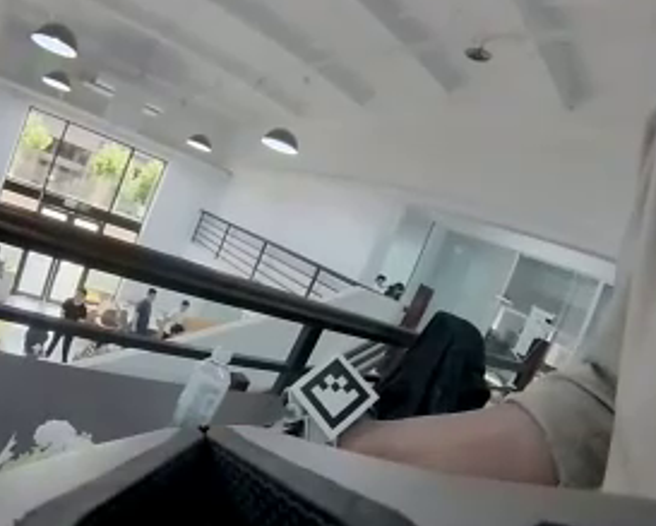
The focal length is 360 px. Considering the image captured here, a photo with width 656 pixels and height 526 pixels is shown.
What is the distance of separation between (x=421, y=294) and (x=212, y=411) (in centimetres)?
390.5

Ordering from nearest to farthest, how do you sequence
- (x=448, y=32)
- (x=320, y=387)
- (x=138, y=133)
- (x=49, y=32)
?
(x=320, y=387)
(x=49, y=32)
(x=448, y=32)
(x=138, y=133)

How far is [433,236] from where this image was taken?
19.511 ft

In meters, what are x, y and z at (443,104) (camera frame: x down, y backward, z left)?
(-2.087, -4.876, -1.633)

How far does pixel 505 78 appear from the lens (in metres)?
3.872

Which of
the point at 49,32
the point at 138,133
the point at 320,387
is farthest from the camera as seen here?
the point at 138,133

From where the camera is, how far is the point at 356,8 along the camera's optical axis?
357.5cm

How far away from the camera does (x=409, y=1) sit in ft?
10.839

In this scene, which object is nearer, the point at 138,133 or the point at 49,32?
the point at 49,32

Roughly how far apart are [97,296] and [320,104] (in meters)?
5.846

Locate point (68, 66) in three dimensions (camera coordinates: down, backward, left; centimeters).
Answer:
(-368.7, -493.6, 445.7)

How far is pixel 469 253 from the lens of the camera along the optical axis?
5.795m

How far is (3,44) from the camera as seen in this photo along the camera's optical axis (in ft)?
13.371

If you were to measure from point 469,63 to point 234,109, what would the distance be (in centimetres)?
444.9

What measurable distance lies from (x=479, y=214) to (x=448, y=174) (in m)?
0.699

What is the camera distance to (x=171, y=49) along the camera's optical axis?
4.991 meters

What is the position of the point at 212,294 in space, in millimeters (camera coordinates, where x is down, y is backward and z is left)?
(83, -905, 291)

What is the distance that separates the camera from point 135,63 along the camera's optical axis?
5.590m

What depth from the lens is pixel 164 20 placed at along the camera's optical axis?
14.252ft

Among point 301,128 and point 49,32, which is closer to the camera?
point 49,32

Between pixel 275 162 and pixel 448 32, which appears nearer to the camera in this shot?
pixel 448 32

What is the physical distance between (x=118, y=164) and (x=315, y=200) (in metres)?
3.826

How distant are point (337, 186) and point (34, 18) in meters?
6.071
